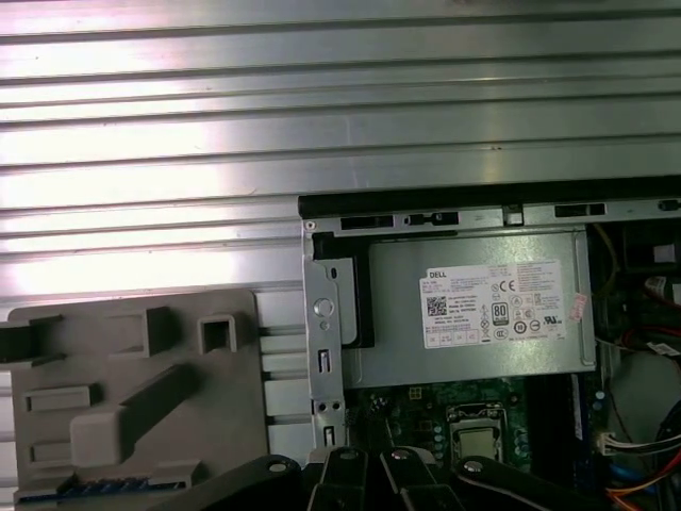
Measured in 3D, the distance from the surface at (216, 109) to the surface at (439, 315) is 28 cm.
The surface at (50, 174) and the surface at (586, 312) sit about 44 cm from each other.
As the crow flies, the surface at (80, 38) to the surface at (642, 488) is 61 cm.
Of the surface at (439, 315) and the surface at (216, 109), the lower depth value goes to the surface at (439, 315).
